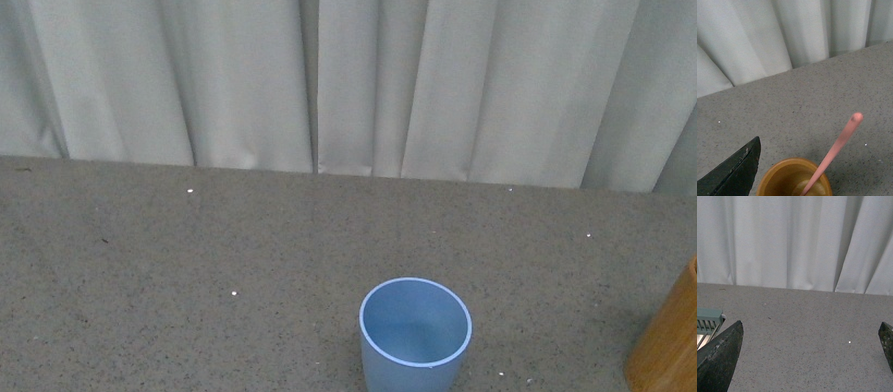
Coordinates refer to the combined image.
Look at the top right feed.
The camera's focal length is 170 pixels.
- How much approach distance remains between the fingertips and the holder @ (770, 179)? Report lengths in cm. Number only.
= 4.8
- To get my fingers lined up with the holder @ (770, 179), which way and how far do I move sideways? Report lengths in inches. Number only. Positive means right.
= -2.2
